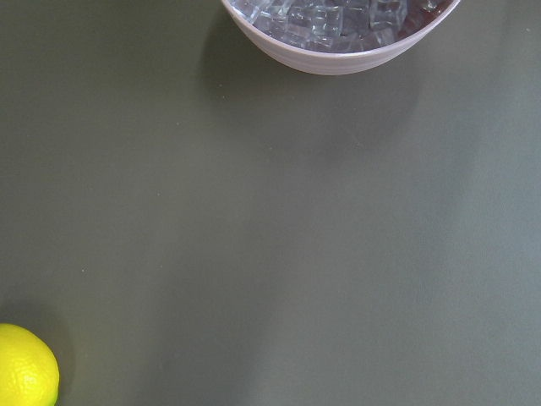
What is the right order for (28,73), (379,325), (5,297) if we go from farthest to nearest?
(28,73), (5,297), (379,325)

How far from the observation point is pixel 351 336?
0.327 meters

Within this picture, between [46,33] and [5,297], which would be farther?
[46,33]

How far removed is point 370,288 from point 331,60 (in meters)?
0.187

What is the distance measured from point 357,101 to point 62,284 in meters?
0.312

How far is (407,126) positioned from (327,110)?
73 millimetres

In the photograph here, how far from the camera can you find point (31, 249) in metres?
0.354

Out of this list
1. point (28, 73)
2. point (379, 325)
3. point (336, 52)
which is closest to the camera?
point (336, 52)

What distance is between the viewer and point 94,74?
374mm

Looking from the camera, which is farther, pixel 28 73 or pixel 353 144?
pixel 28 73

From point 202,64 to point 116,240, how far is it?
0.594ft

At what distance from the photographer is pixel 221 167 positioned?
13.93 inches

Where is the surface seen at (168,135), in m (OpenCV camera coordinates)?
(-0.095, -0.061, 0.361)

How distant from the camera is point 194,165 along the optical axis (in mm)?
356

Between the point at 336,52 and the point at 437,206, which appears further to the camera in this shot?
the point at 437,206

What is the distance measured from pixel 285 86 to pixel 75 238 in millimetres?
235

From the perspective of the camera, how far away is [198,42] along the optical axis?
372 mm

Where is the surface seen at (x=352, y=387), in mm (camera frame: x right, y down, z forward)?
(67, 153, 321)

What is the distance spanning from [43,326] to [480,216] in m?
0.392

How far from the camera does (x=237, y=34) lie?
1.217 feet

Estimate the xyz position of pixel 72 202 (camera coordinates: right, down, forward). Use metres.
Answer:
(-0.182, 0.001, 0.357)

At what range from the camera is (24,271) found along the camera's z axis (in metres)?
0.351

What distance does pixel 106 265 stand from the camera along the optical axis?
0.348 metres
